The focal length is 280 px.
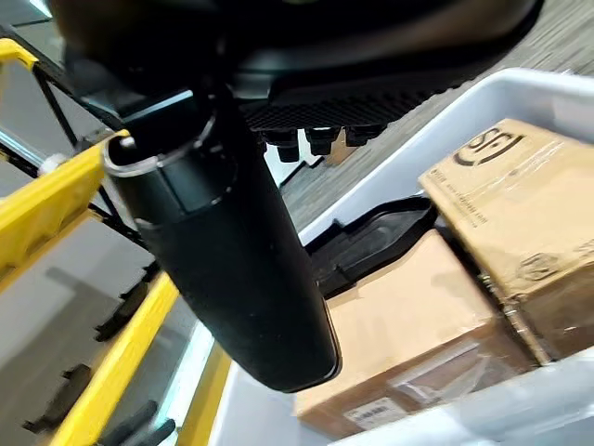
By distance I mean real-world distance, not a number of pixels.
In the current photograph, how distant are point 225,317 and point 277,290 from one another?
0.56 inches

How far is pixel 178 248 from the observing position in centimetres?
5.7

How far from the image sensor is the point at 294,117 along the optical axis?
6.1cm

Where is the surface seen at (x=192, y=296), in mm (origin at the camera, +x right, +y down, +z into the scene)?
(-24, 15, 66)

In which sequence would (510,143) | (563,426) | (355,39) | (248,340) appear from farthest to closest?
(510,143) → (563,426) → (248,340) → (355,39)

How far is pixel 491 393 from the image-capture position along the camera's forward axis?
158 mm

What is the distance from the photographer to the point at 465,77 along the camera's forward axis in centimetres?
5.1

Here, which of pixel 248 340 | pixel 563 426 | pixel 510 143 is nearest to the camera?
pixel 248 340

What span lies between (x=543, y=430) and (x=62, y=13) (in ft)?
0.793

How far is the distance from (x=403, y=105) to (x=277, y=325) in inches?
2.29

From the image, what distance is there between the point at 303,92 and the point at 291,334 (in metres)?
0.058

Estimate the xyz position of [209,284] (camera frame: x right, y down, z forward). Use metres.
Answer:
(-0.019, 0.012, 0.062)

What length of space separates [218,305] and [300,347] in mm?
27

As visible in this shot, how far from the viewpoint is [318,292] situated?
0.274 feet

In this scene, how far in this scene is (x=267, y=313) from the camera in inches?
2.68

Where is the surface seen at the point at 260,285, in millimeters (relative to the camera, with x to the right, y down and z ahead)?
(-8, 13, 64)

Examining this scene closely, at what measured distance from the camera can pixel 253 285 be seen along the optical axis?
6.4 centimetres

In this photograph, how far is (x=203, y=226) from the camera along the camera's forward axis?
54 mm

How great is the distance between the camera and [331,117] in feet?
0.202

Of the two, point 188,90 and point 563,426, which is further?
point 563,426

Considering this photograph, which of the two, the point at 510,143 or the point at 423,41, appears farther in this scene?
the point at 510,143
